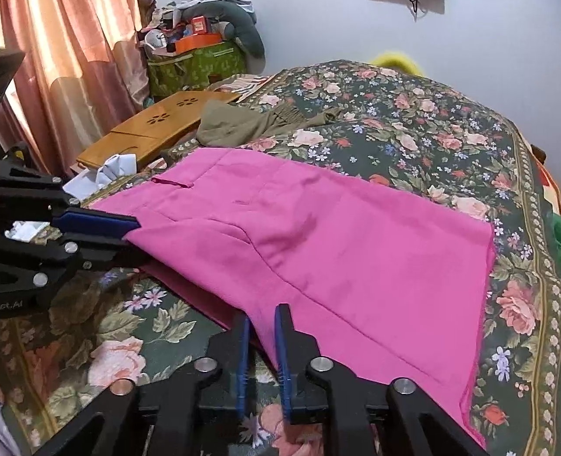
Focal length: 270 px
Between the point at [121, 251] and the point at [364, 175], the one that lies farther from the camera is the point at [364, 175].
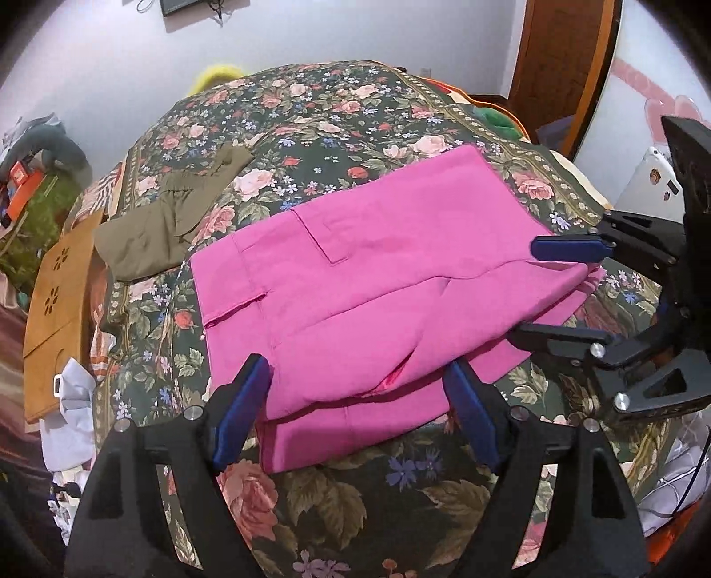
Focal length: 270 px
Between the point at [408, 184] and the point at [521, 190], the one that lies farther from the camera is the point at [521, 190].
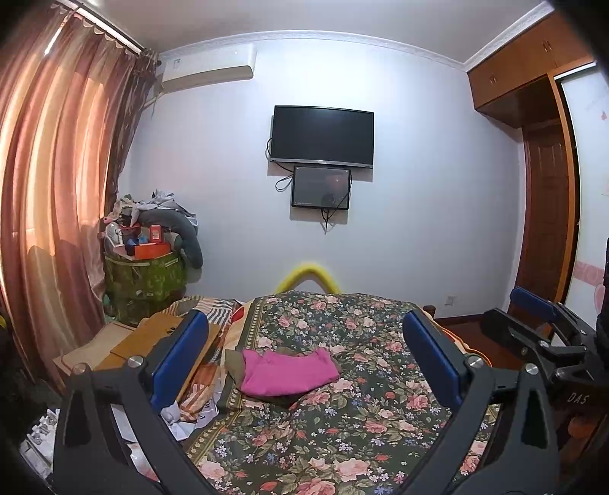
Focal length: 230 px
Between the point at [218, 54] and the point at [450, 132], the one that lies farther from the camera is the point at [450, 132].
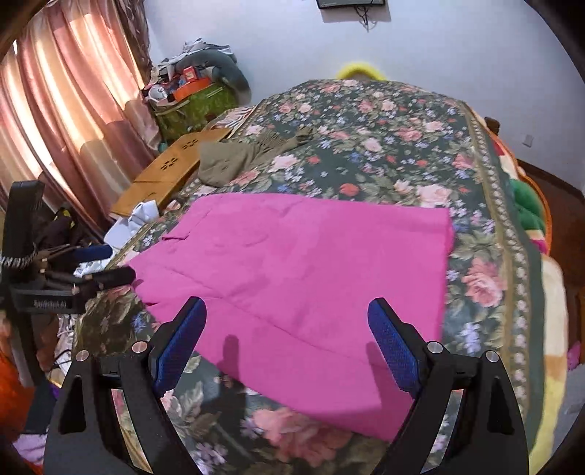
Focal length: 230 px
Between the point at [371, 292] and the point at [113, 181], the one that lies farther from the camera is the point at [113, 181].
